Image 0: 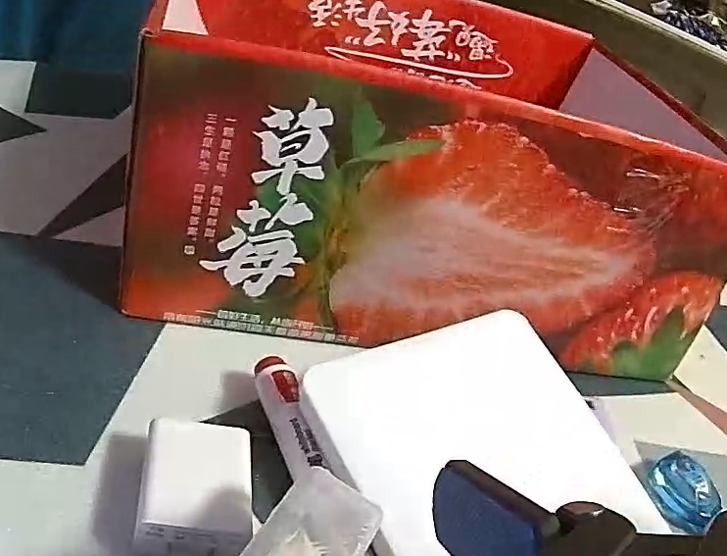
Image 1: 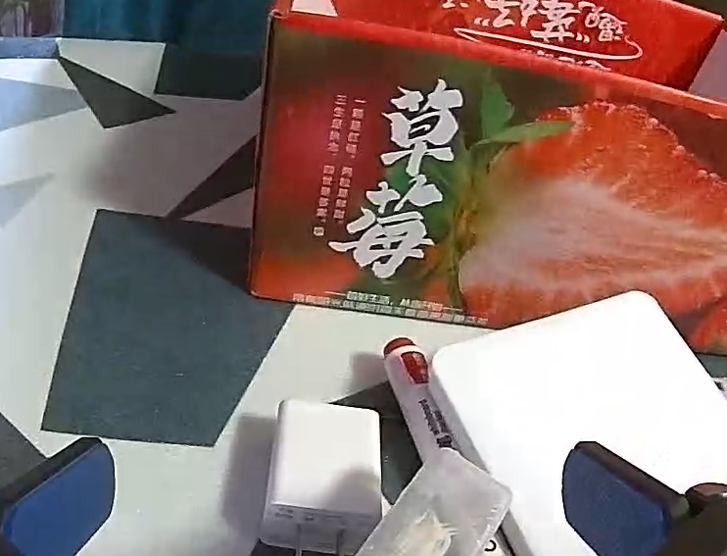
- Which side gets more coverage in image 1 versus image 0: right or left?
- Left.
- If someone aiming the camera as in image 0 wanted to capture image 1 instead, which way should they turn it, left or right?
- Left.
